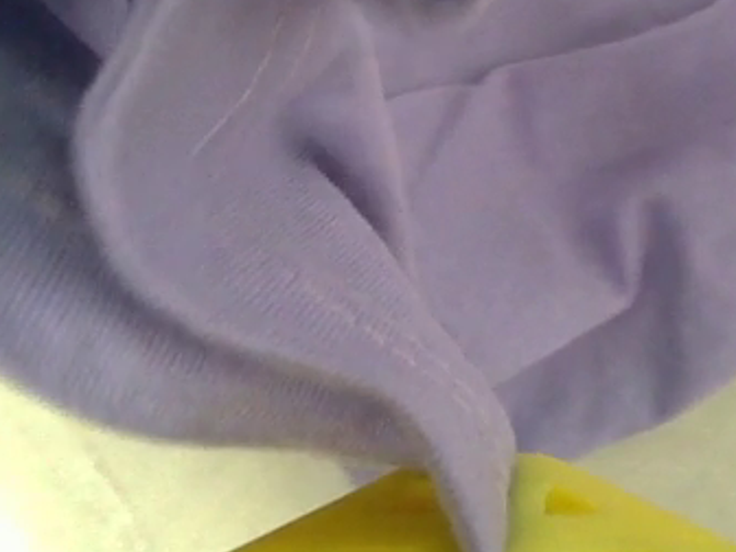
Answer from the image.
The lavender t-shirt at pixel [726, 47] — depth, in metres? 0.196 m
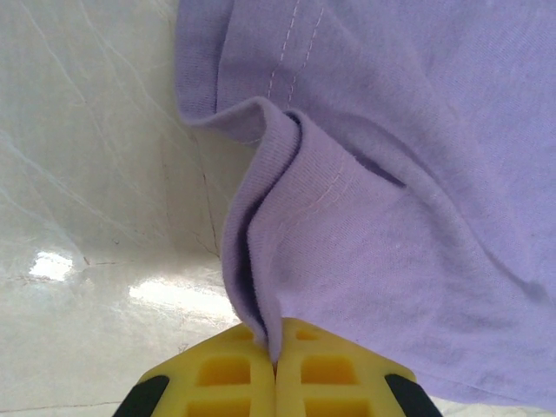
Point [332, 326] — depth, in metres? 0.128 m
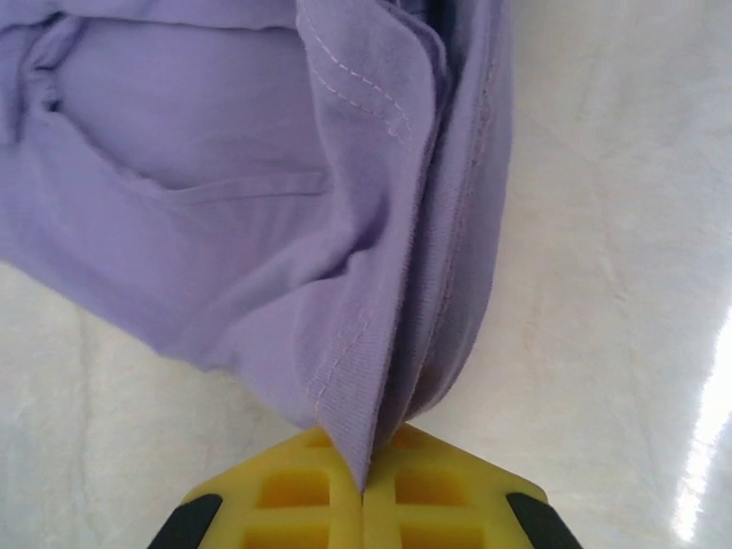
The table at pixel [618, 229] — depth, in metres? 0.183 m
